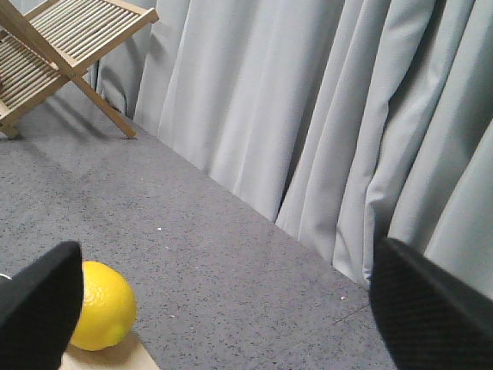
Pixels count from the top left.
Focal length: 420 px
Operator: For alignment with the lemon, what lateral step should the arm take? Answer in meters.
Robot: left: 0.099 metres
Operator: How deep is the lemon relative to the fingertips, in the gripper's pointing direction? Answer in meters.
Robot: 0.174 metres
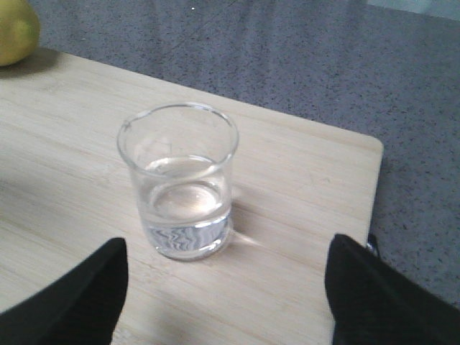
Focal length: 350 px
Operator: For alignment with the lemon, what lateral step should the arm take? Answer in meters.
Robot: left: 0.156 metres
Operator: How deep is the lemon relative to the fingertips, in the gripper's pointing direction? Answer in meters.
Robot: 0.187 metres
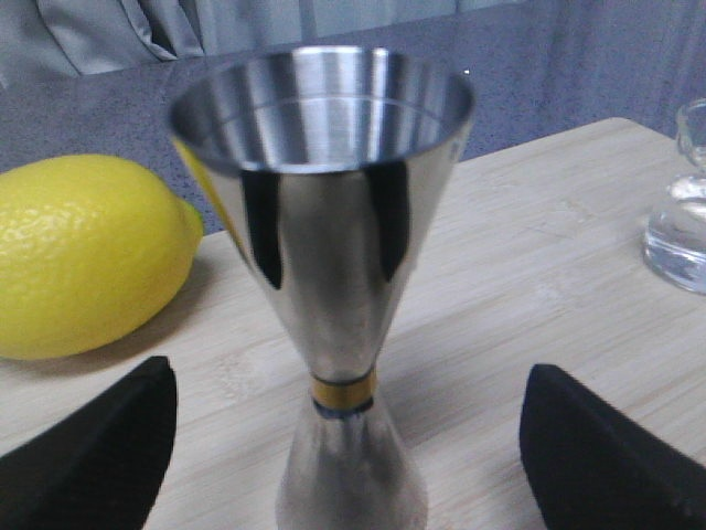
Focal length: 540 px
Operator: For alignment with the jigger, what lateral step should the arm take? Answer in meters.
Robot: left: 0.005 metres
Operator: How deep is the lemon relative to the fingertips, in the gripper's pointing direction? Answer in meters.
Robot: 0.061 metres
